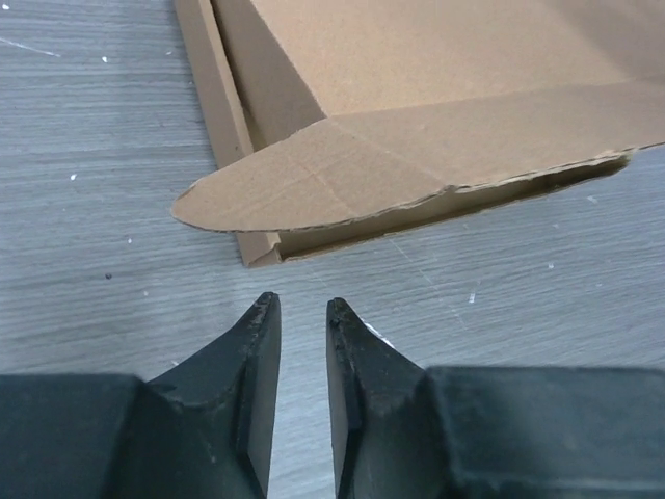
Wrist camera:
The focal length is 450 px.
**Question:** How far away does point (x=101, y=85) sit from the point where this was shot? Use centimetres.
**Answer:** 24.8

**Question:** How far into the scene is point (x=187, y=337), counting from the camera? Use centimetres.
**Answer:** 24.3

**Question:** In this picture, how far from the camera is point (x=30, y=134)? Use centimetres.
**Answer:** 23.0

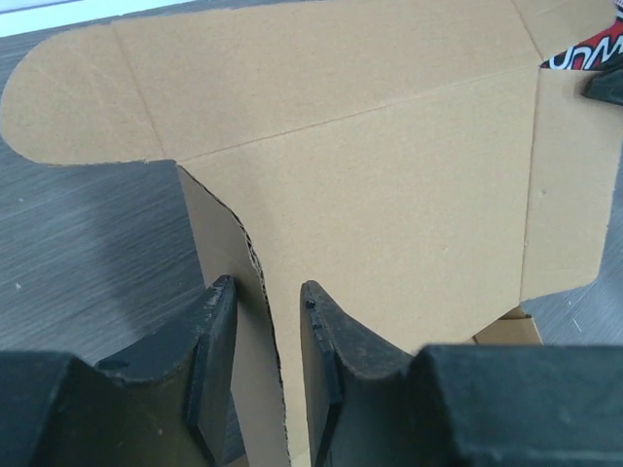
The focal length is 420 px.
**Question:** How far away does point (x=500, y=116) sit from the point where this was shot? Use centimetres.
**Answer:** 24.4

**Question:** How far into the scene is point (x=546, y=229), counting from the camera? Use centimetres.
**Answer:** 29.3

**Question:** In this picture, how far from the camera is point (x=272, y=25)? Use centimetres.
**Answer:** 17.3

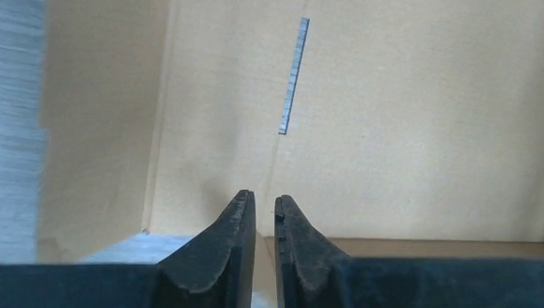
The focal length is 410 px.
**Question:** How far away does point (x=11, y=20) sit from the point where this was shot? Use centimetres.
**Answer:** 16.2

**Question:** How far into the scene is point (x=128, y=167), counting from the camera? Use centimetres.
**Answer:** 18.2

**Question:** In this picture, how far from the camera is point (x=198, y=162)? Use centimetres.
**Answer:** 20.5

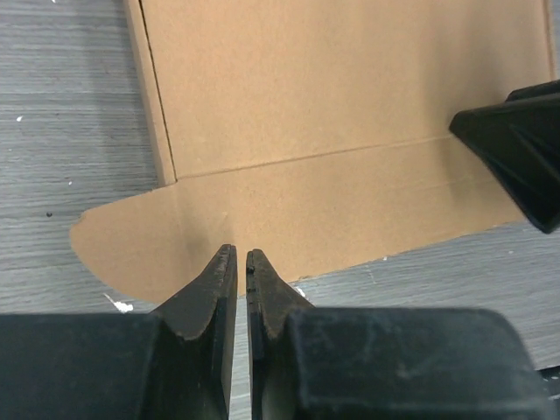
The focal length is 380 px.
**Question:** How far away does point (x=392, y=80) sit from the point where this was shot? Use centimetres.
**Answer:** 21.9

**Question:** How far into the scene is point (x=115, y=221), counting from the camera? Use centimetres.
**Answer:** 16.6

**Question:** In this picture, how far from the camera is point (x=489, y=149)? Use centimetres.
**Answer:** 21.4

